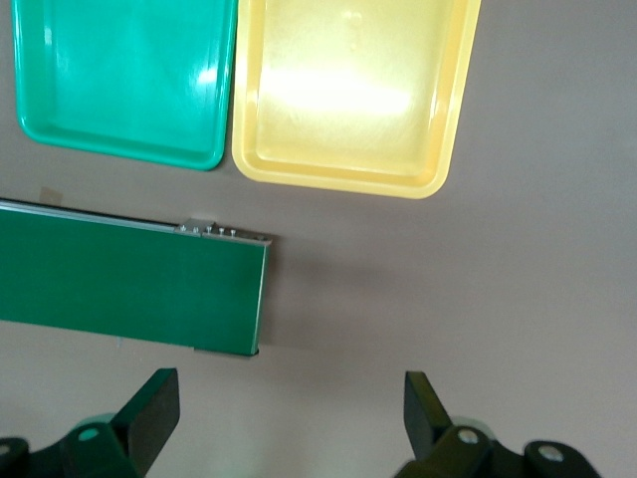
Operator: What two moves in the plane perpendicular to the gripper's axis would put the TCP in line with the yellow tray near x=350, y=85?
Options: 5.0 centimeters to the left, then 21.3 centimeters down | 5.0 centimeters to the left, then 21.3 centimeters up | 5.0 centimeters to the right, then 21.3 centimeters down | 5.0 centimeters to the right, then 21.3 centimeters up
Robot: 5.0 centimeters to the right, then 21.3 centimeters up
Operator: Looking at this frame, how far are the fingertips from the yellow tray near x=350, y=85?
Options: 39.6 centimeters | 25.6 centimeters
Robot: 39.6 centimeters
